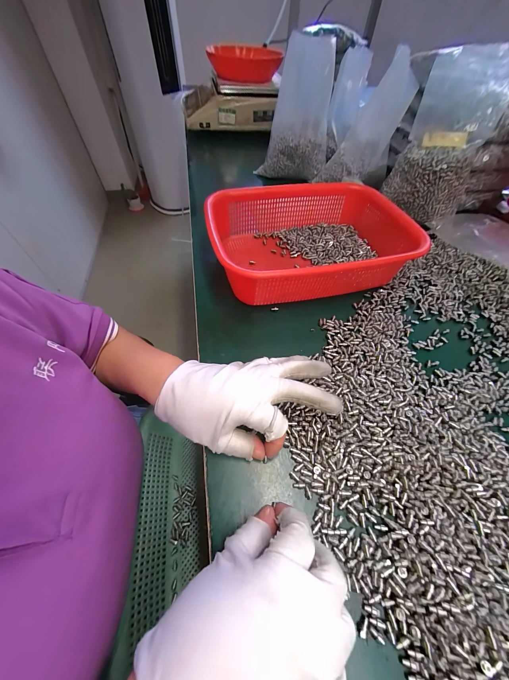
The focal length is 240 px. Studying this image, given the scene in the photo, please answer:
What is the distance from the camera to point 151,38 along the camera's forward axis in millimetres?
1715

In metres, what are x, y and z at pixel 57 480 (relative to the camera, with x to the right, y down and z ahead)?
(-0.140, 0.099, 0.170)

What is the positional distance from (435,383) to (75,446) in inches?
14.12

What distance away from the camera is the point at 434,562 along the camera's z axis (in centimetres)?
17.4

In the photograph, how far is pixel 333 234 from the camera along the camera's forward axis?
43.3 centimetres

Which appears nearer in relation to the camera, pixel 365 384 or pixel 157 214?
pixel 365 384

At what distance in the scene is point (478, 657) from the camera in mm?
152

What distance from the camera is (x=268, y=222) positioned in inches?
17.05

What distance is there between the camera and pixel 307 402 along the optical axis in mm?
208

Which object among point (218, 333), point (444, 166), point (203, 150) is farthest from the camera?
point (203, 150)

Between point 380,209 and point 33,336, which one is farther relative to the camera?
point 380,209

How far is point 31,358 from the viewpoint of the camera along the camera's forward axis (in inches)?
7.47

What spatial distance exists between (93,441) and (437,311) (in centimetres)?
43.7

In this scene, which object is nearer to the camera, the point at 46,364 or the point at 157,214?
the point at 46,364

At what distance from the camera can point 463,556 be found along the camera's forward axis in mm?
181

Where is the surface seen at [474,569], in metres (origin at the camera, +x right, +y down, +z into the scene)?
(0.162, 0.169, 0.178)

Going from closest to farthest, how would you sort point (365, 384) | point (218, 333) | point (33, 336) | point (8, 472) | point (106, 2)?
point (8, 472), point (33, 336), point (365, 384), point (218, 333), point (106, 2)

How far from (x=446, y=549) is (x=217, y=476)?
0.184 metres

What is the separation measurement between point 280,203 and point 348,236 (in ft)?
0.439

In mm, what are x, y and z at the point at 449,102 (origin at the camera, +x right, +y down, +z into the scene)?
(325, -395, 402)

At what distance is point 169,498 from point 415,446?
0.309 meters

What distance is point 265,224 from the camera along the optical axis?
17.05 inches

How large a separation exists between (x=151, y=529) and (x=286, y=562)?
228mm
